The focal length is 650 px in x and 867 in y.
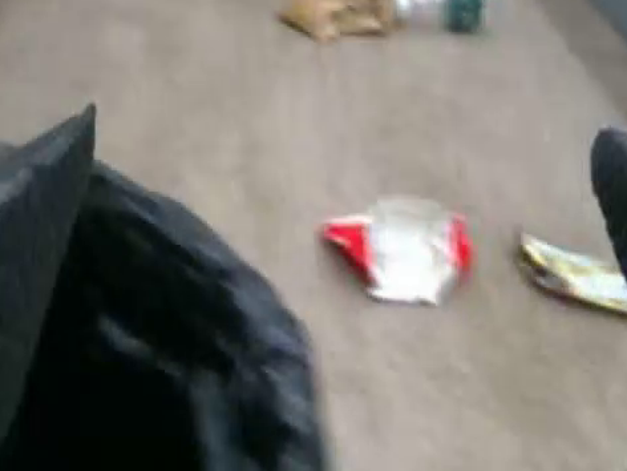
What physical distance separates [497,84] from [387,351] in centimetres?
49.8

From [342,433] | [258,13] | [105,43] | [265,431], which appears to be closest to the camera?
[265,431]

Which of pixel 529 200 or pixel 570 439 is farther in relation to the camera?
pixel 529 200

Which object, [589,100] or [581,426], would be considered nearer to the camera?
[581,426]

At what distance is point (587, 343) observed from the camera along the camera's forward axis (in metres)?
0.668

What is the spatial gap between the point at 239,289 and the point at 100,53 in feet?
2.498

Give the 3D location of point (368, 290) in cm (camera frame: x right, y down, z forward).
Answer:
(5.8, 4.1, 67.8)

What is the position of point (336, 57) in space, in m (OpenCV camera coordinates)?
(0.039, -0.209, 1.000)

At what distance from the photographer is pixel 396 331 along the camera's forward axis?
0.649 m

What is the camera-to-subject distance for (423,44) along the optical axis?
1.059 meters

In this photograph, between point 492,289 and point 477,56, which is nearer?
point 492,289

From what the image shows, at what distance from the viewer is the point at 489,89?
3.245 feet

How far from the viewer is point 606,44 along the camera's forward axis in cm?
113.6

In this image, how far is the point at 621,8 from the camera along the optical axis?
1163 mm

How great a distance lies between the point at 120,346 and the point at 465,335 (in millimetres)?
421

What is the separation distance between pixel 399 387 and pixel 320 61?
1.616 feet

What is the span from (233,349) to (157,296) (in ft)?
0.157

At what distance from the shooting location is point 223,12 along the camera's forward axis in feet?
3.492

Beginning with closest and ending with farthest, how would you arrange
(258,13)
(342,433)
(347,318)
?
(342,433) → (347,318) → (258,13)

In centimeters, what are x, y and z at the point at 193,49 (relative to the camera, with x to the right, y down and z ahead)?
(-18.1, -21.3, 97.1)

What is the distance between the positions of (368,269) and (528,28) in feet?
2.169

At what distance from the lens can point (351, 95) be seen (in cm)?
93.2

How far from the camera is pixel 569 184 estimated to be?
847 millimetres
